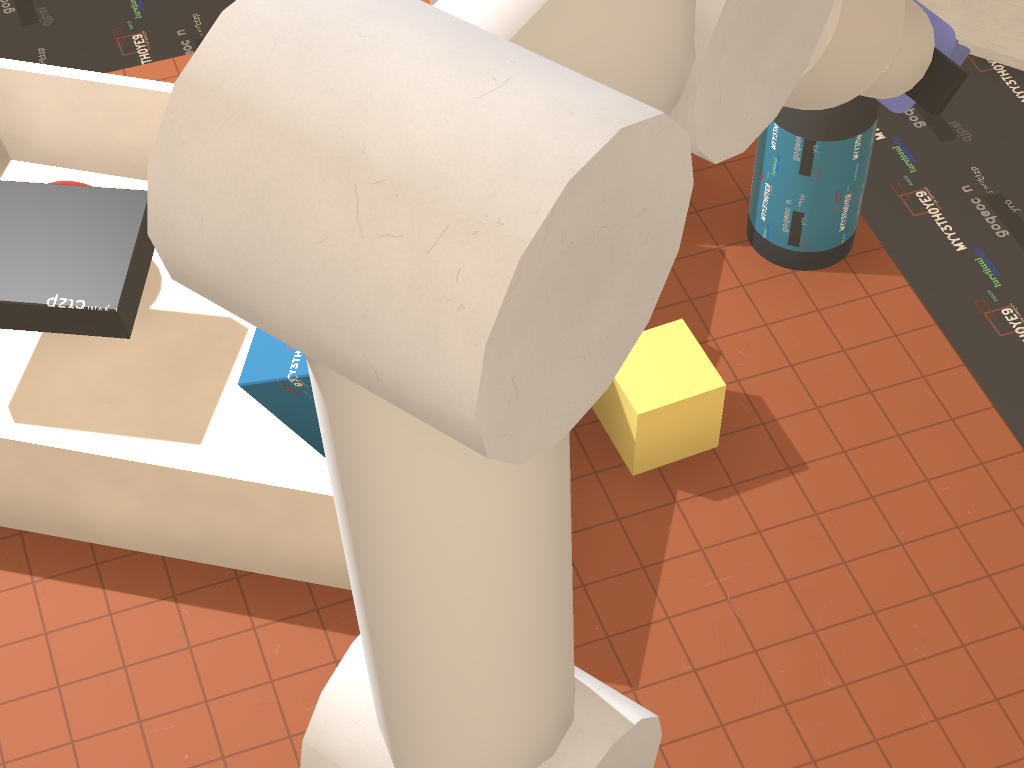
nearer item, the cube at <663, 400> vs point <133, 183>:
the cube at <663, 400>
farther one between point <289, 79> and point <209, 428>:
point <209, 428>
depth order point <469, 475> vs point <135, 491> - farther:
point <135, 491>
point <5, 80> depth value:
42 inches
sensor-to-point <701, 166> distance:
44 inches
